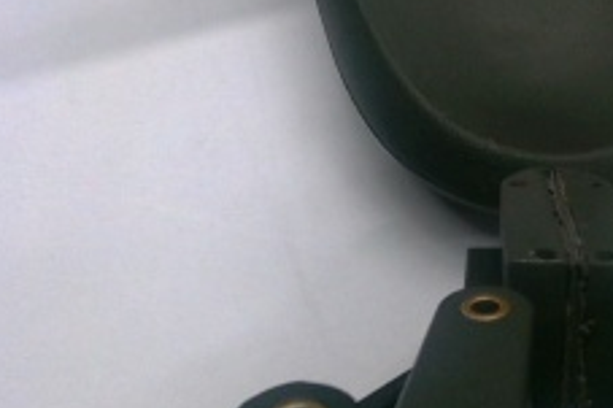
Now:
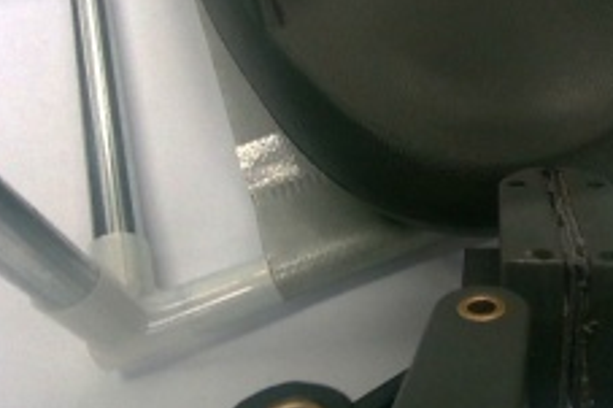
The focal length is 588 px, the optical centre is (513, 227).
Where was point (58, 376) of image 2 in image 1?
out of view
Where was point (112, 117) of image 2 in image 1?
out of view
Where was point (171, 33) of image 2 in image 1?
out of view
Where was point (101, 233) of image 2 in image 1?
out of view
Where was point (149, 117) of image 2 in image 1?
out of view
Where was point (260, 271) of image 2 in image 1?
out of view
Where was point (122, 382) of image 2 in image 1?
out of view
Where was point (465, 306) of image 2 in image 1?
on the gripper
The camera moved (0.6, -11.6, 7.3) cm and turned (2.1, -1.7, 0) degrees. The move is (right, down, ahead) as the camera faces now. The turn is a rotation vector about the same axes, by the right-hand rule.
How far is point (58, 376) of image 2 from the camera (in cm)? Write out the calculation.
In image 1: out of view, so can't triangulate
Depth by eye ≈ 11.8 cm
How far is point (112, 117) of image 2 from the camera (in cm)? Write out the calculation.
In image 1: out of view, so can't triangulate
Depth by eye ≈ 15.3 cm
